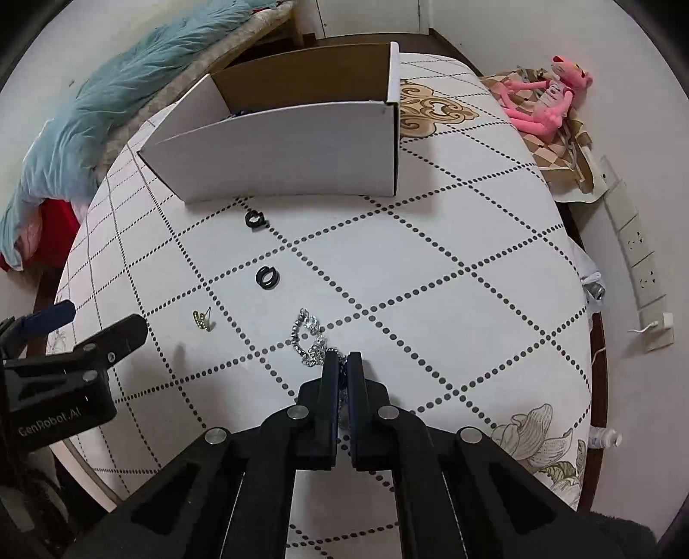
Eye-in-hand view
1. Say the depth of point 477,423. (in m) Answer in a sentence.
Looking through the camera, point 477,423 is about 0.109 m away.
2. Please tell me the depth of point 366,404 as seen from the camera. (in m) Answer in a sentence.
From where the picture was taken, point 366,404 is about 0.087 m away.
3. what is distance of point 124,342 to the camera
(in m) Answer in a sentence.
From the viewpoint of this photo, point 124,342 is 0.103 m away.
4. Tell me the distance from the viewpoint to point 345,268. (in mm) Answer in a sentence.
The distance from the camera to point 345,268 is 150 mm.
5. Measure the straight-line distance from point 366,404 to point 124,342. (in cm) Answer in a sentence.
Point 124,342 lies at a distance from point 366,404 of about 12.4 cm.
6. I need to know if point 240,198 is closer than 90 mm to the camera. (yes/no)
no
